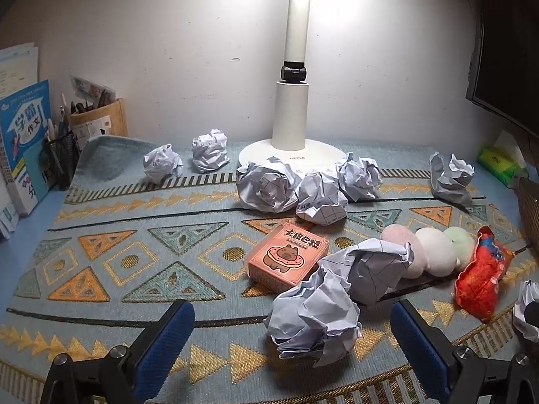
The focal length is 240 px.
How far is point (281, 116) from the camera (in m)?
0.305
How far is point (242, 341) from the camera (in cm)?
14.2
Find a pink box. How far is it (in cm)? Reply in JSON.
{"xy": [287, 258], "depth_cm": 17.2}
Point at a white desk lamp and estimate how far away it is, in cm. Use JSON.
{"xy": [293, 124], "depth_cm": 31.1}
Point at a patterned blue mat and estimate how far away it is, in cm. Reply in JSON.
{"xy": [145, 268], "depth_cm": 17.8}
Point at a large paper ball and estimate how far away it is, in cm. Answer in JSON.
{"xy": [331, 303], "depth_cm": 10.7}
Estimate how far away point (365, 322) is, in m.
0.157
